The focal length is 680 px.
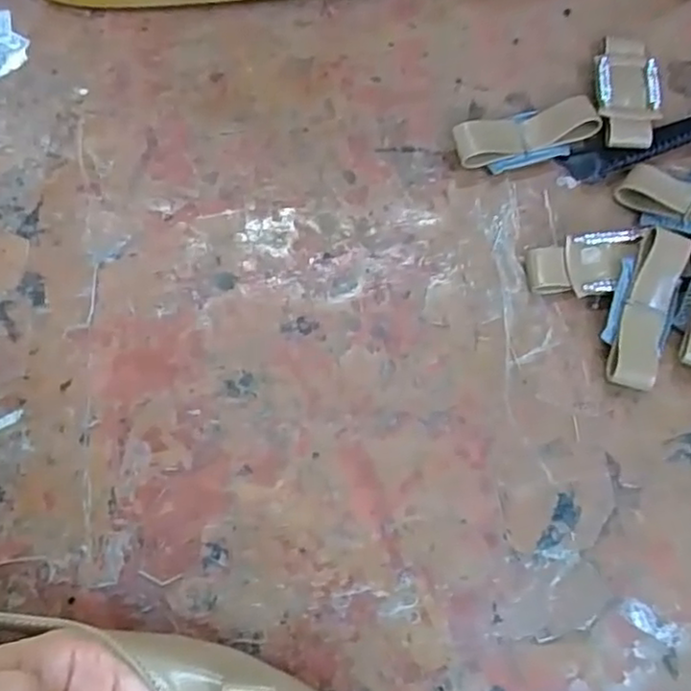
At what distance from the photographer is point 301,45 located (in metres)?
0.34

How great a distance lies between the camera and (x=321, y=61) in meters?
0.34

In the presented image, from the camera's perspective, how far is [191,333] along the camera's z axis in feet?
0.98

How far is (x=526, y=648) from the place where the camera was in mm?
256

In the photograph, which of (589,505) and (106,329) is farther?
(106,329)

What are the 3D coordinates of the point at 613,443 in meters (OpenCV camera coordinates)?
(0.110, 0.040, 0.278)

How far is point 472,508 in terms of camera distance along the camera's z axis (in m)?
0.27

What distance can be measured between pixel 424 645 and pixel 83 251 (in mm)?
225

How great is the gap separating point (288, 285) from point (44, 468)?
129 millimetres

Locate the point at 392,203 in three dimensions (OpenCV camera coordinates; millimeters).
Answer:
(22, -66, 315)

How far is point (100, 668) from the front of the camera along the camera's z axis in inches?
8.82

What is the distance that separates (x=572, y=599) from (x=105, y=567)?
0.18 meters

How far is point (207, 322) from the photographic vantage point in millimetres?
302

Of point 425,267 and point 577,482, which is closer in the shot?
point 577,482

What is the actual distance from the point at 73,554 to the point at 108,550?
14 millimetres

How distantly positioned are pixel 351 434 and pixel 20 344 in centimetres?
15.2

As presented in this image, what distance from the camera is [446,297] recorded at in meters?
0.30

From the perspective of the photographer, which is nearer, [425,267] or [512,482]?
[512,482]

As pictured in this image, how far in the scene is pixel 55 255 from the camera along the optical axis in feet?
1.03

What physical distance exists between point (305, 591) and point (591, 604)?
11.0 cm

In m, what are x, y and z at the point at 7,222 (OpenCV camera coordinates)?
(-0.158, -0.058, 0.318)
